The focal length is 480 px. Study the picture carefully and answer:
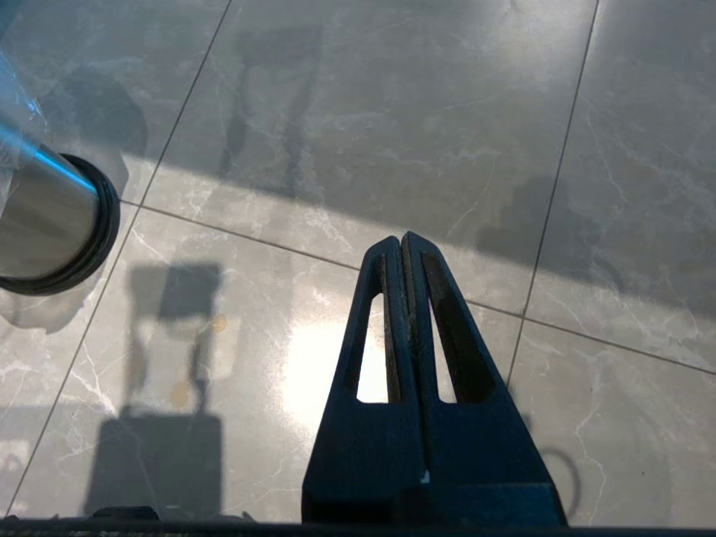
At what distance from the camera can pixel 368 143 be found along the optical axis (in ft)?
2.260

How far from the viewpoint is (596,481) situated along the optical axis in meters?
0.562

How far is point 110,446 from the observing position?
61.7 centimetres

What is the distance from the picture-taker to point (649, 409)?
1.890 ft

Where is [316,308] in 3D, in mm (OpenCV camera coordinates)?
(-54, 54, 639)

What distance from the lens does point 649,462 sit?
56.2cm

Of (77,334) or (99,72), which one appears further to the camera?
(99,72)

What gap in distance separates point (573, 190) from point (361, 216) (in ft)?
0.956

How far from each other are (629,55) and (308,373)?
2.118ft

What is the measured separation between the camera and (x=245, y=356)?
2.072 ft

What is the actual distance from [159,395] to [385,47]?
23.32 inches

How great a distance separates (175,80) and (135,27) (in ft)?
0.406

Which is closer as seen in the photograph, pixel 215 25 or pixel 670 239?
pixel 670 239

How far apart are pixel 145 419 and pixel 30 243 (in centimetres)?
25.9

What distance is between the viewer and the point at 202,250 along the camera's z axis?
0.669m

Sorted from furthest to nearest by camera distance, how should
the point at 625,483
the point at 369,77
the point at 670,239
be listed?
the point at 369,77, the point at 670,239, the point at 625,483

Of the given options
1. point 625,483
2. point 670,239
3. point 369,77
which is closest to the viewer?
point 625,483

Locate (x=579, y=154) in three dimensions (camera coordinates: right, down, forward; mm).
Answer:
(309, -157, 659)

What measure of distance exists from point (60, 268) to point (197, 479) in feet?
1.096

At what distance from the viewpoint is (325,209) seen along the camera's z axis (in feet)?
2.200

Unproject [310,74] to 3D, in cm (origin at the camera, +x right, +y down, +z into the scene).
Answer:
(-7.0, -29.1, 72.1)

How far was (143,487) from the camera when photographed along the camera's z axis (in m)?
0.603
